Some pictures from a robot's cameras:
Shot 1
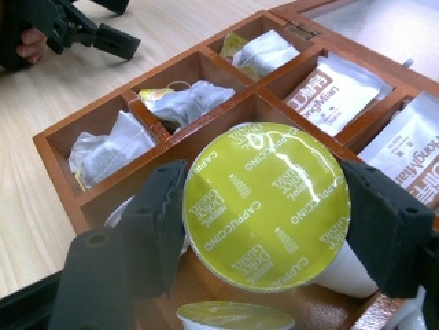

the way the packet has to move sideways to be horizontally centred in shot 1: left.
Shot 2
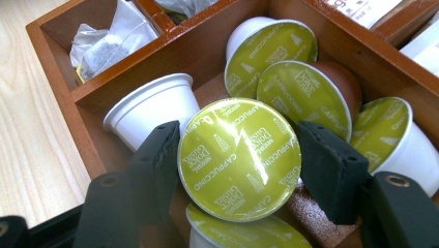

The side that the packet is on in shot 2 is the left.
